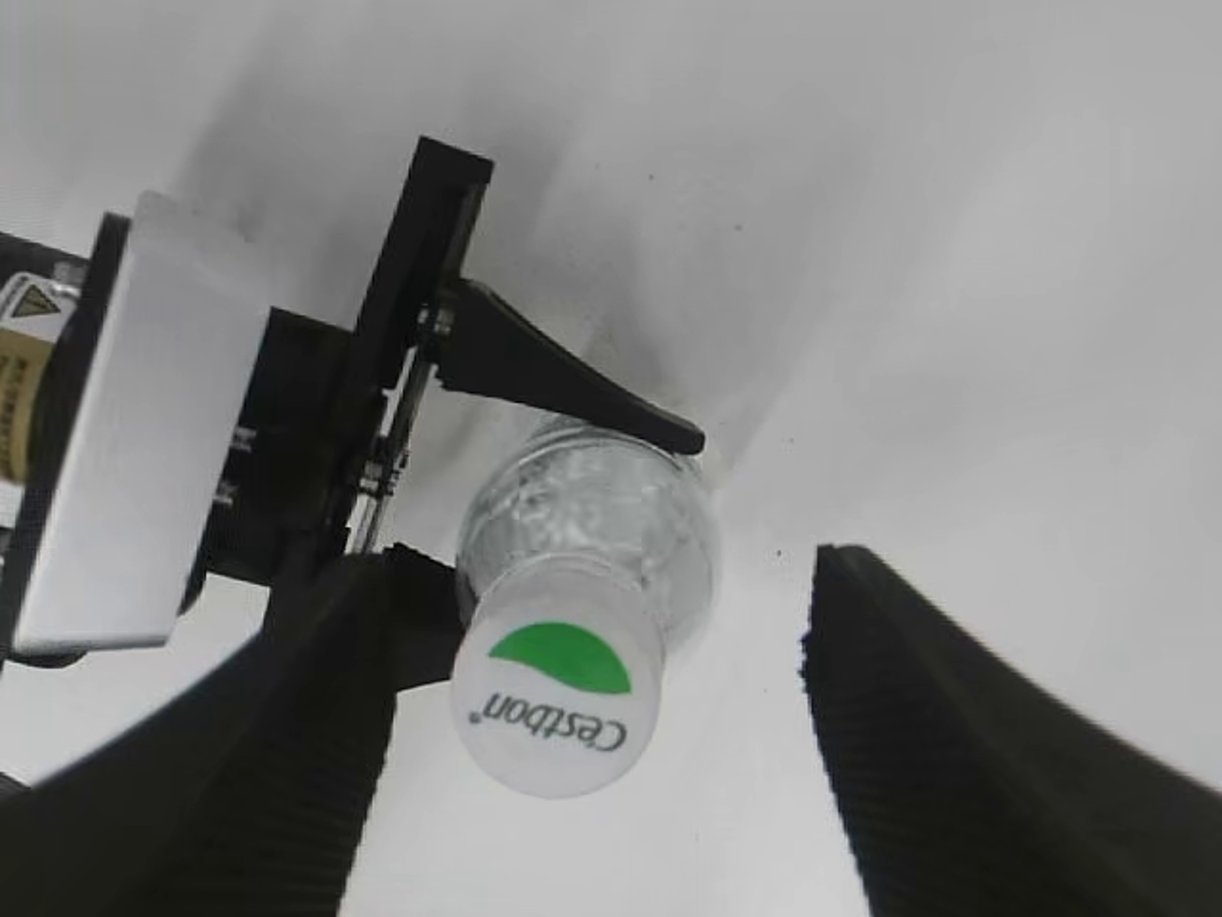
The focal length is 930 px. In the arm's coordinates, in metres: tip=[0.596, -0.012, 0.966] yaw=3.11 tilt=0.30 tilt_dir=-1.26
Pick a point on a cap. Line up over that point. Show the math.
Cap: pixel (558, 681)
Spot straight below the gripper: (617, 573)
Error right in the image: about -0.008 m
Error up in the image: about -0.012 m
Image right, in the arm's axes = (cos(yaw), sin(yaw)) = (cos(3.11), sin(3.11)) = (-1.000, 0.032)
Image up, in the arm's axes = (-sin(yaw), cos(yaw)) = (-0.032, -1.000)
Move = error right * image right + error up * image up = -0.008 * (-1.000, 0.032) + (-0.012) * (-0.032, -1.000) = (0.008, 0.012) m
Goal = tip + move = (0.596, -0.012) + (0.008, 0.012) = (0.604, 0.000) m
Distance to move = sqrt(0.008^2 + 0.012^2) = 0.014 m
Lined up before the move (within 0.02 m)? 0.014 < 0.02, so yes
